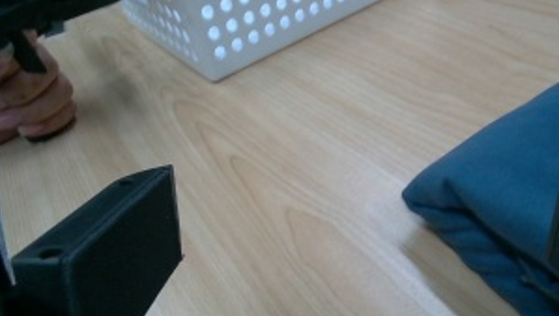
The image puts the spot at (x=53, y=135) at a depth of 30.7 cm.
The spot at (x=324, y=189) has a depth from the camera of 21.2 cm.
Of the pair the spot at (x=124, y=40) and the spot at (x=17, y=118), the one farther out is the spot at (x=124, y=40).
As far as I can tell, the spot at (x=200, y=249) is 20.0 cm from the camera.
